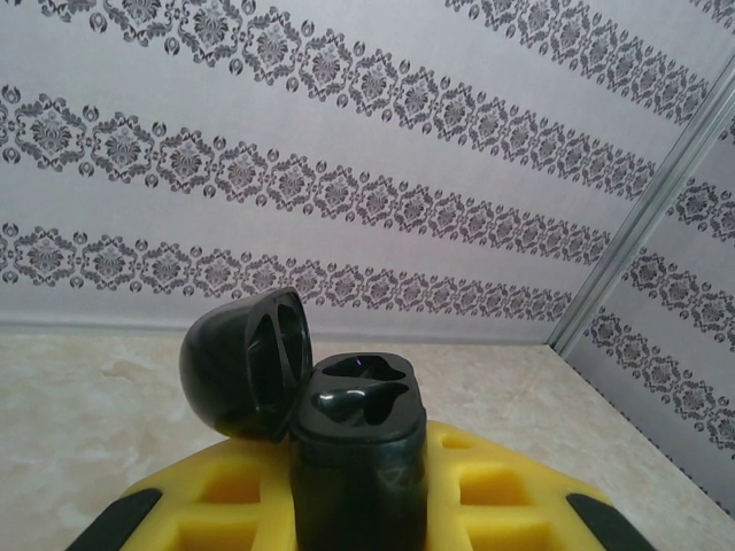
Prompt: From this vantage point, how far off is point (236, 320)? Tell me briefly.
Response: In camera coordinates, point (236, 320) has a depth of 2.7 in.

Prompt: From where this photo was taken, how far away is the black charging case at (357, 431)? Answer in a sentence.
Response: The distance between the camera and the black charging case at (357, 431) comes out to 2.5 in.

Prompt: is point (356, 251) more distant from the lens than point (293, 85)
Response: yes

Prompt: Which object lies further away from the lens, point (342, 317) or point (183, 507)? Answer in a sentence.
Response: Seen from the camera, of point (342, 317) and point (183, 507) the further one is point (342, 317).

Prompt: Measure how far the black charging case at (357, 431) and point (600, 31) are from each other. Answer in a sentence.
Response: The estimated distance from point (600, 31) to the black charging case at (357, 431) is 27.5 in.

